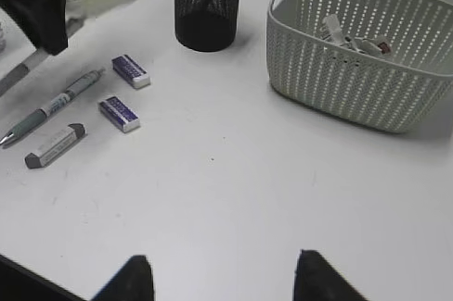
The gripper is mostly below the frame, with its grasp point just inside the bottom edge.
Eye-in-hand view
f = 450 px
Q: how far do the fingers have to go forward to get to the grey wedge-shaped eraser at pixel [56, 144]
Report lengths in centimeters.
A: 31.3 cm
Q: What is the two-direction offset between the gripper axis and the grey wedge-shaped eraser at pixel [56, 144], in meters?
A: left by 0.155 m / down by 0.061 m
